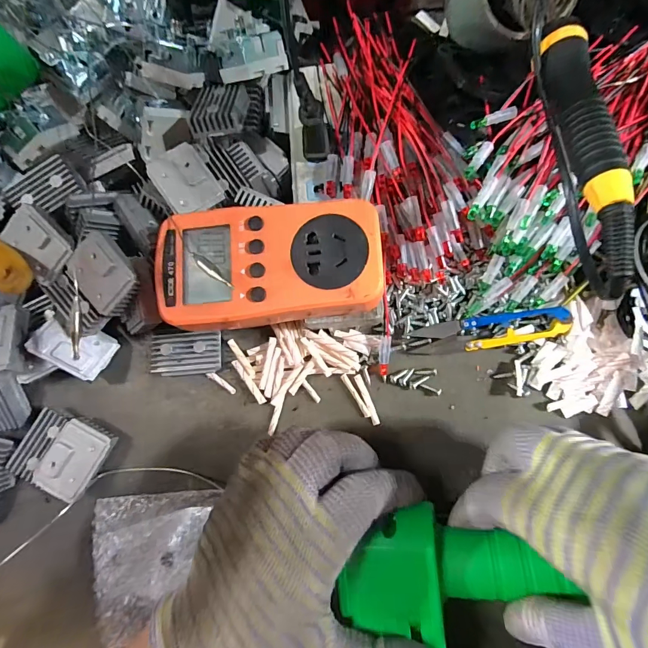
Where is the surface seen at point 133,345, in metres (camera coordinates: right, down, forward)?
(-0.139, 0.016, 0.271)

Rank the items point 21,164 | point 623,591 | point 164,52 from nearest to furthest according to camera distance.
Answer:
point 623,591 → point 164,52 → point 21,164

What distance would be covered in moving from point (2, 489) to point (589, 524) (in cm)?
33.7

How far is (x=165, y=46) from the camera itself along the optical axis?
0.223 m

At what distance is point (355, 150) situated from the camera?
0.240 m

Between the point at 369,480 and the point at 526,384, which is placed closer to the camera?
the point at 369,480

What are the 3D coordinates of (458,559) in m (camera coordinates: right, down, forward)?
(0.066, 0.116, 0.182)

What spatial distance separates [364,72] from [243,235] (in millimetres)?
139

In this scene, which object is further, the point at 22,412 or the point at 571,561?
the point at 22,412

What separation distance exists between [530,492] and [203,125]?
0.263 meters

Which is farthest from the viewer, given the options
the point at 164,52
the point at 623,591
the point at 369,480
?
the point at 164,52

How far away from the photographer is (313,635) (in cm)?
16.6

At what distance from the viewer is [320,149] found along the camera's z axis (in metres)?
0.242

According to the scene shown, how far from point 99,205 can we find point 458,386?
0.269 meters

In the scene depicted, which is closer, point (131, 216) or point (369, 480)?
point (369, 480)

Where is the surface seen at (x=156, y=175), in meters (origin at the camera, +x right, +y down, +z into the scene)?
(-0.105, -0.093, 0.234)

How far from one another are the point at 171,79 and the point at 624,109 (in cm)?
27.6

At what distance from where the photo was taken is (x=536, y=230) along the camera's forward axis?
227mm

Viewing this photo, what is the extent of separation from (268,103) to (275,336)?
0.164 meters

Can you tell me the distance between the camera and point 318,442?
7.47 inches

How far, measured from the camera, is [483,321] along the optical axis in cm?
25.2

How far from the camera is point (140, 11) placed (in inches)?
8.87

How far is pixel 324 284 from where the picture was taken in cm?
20.0
